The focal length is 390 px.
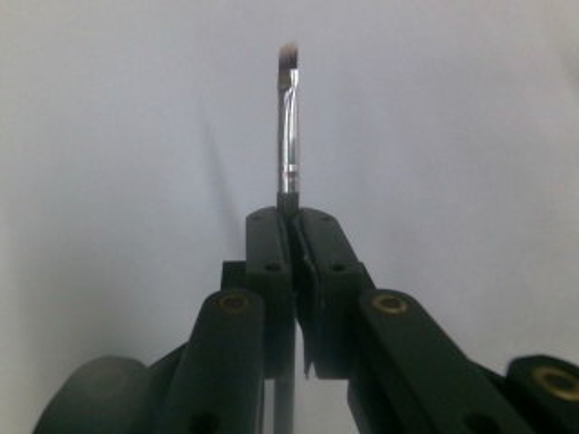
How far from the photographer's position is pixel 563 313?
0.17 m

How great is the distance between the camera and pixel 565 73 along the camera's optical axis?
0.20m

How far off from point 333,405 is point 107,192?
12.6 centimetres

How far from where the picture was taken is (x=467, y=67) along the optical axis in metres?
0.19

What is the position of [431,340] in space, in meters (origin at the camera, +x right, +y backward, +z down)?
(0.022, -0.063, 0.019)

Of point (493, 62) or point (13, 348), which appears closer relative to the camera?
point (13, 348)

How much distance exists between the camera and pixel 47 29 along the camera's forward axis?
0.571 feet

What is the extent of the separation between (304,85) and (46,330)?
151 millimetres

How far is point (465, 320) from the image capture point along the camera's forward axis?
0.17 m

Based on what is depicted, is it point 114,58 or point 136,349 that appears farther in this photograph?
point 114,58

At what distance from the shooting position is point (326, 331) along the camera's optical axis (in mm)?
78

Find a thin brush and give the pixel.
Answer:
(286, 127)

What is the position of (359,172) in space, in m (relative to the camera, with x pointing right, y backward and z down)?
(0.030, -0.176, -0.019)

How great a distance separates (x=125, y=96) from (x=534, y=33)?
0.646 feet

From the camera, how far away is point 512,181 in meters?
0.18

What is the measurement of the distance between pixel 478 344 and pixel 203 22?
18.6 cm

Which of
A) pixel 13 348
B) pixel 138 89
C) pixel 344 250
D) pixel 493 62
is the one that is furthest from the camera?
pixel 493 62

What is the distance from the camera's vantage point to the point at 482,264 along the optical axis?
0.17 metres
